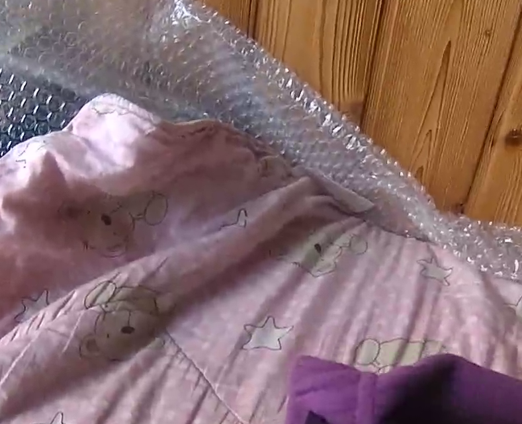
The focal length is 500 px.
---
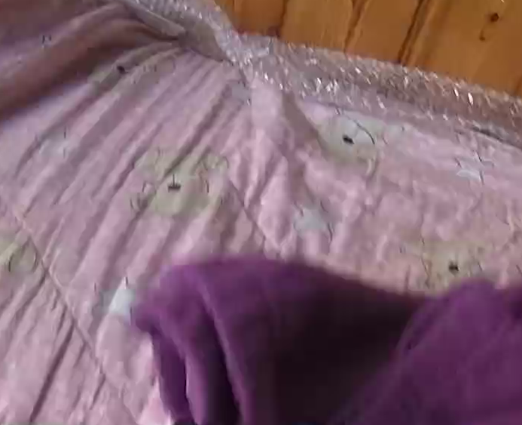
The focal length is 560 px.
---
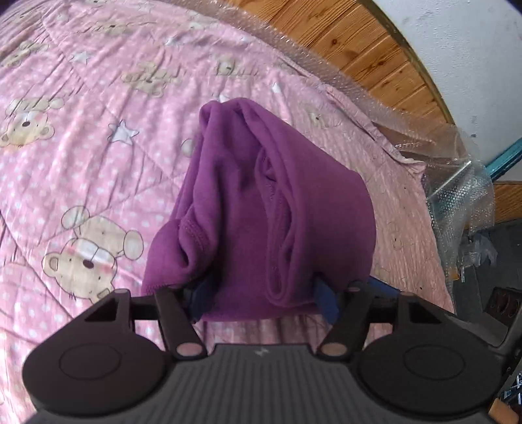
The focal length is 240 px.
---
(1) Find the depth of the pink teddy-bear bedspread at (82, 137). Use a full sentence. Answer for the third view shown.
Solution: By my estimate, the pink teddy-bear bedspread at (82, 137) is 0.140 m from the camera.
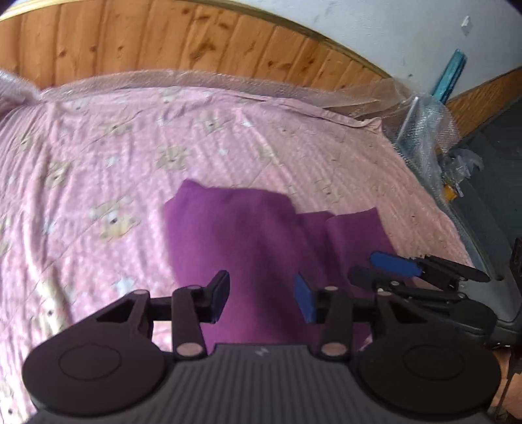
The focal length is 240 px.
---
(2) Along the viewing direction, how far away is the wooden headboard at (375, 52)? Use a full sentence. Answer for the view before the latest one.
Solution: The distance from the camera to the wooden headboard at (375, 52) is 0.366 m.
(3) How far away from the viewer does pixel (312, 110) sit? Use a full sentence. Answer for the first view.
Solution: Along the camera's viewing axis, pixel (312, 110) is 0.326 m out.
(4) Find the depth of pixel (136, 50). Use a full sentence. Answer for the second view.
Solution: Pixel (136, 50) sits 0.407 m from the camera.
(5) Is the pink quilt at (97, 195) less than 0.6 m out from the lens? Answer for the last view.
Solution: yes
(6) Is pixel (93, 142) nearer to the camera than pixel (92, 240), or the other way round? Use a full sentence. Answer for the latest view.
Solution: Pixel (92, 240) and pixel (93, 142) differ in depth, and the closer of them is pixel (92, 240).
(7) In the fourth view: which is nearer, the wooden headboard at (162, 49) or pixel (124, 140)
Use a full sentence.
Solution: Looking at the wooden headboard at (162, 49) and pixel (124, 140), what sits nearer the lens is pixel (124, 140).
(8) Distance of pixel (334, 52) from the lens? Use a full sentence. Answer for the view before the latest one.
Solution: The scene depth at pixel (334, 52) is 0.378 m.
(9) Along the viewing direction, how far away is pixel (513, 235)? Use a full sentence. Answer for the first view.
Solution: Pixel (513, 235) appears at a camera distance of 0.324 m.
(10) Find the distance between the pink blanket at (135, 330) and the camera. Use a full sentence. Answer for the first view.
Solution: The pink blanket at (135, 330) appears at a camera distance of 0.283 m.
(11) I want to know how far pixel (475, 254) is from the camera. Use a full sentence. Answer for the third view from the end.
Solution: The depth of pixel (475, 254) is 0.338 m.
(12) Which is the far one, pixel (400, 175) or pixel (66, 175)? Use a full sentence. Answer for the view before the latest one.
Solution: Of pixel (400, 175) and pixel (66, 175), the one sitting further away is pixel (400, 175).
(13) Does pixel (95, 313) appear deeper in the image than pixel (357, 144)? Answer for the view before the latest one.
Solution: no
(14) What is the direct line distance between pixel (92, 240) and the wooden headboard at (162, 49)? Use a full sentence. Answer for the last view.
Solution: The estimated distance from the wooden headboard at (162, 49) to pixel (92, 240) is 0.393 m.
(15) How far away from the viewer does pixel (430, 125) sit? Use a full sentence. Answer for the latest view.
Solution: Pixel (430, 125) has a depth from the camera of 0.778 m.
